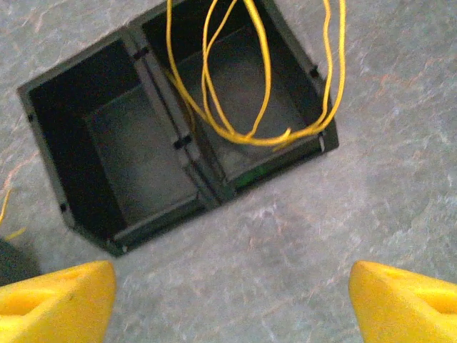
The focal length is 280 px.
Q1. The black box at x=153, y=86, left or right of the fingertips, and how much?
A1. 67 mm to the left

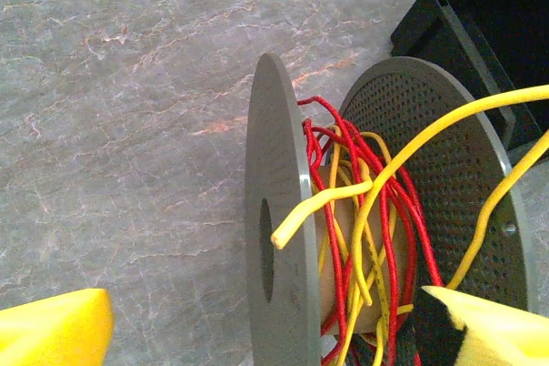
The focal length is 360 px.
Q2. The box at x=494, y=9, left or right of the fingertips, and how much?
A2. 233 mm to the right

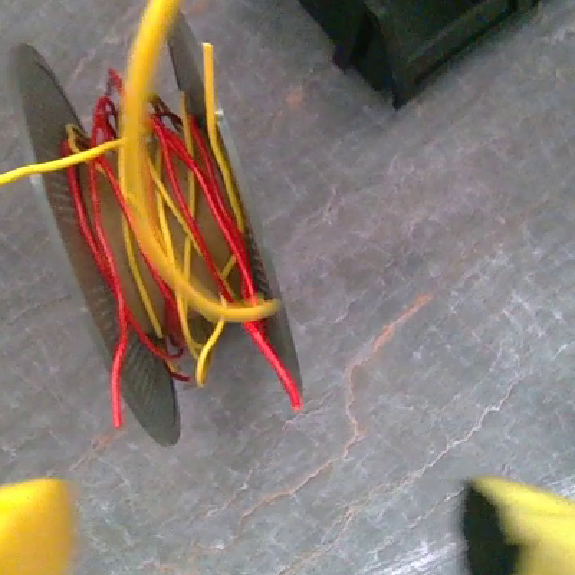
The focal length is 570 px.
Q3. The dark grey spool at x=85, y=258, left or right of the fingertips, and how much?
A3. 64 mm to the left

